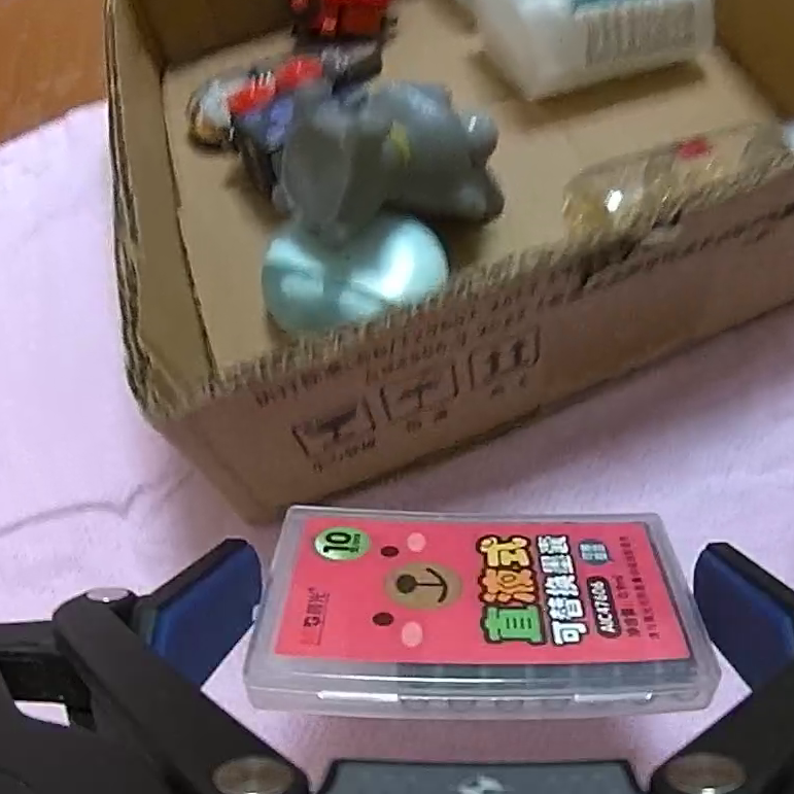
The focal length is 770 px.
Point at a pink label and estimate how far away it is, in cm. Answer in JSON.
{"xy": [376, 586], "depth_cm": 13.8}
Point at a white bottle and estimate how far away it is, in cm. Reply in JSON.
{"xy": [571, 19], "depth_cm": 25.7}
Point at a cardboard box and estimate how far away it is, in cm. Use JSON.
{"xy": [542, 316], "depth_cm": 19.2}
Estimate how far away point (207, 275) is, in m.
0.26
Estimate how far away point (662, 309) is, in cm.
21.4
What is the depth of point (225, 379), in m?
0.16
